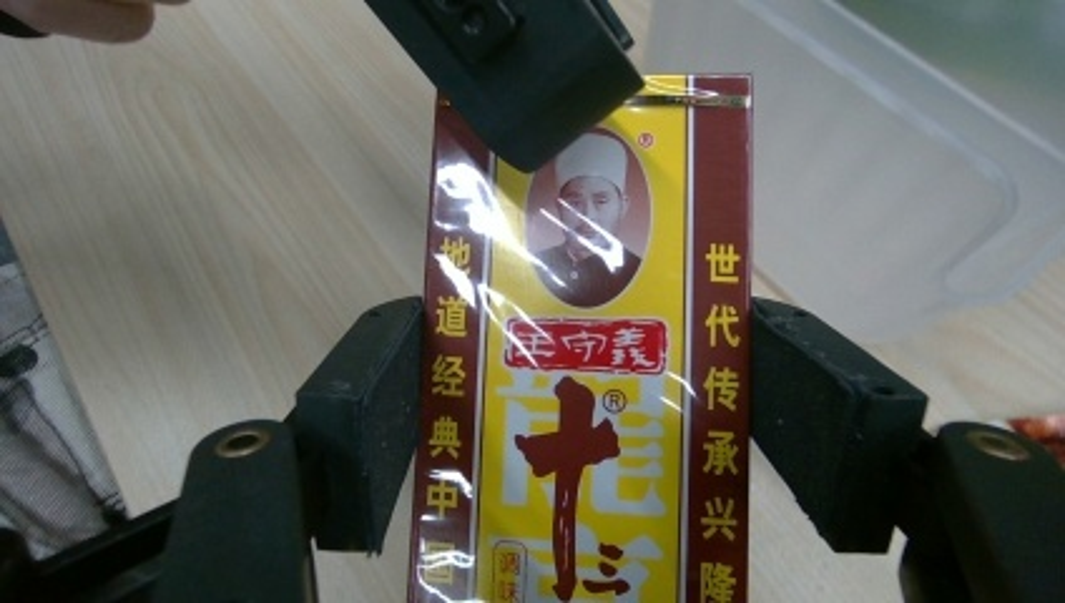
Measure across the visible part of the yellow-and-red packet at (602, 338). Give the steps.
Physical size ≈ 5.0 cm
Endpoints: (428, 337), (749, 340)
Size in the image = √((749 − 428)² + (340 − 337)²) = 321 px
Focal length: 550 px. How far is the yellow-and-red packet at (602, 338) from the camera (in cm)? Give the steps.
Depth = focal length × physical size ÷ size in the image = 550 × 5.0 ÷ 321 = 8.6 cm
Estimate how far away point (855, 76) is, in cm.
12.7
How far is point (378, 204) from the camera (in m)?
0.215
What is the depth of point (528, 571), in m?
0.082
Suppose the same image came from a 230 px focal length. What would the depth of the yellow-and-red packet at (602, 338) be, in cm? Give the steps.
Depth = focal length × physical size ÷ size in the image = 230 × 5.0 ÷ 321 = 3.6 cm
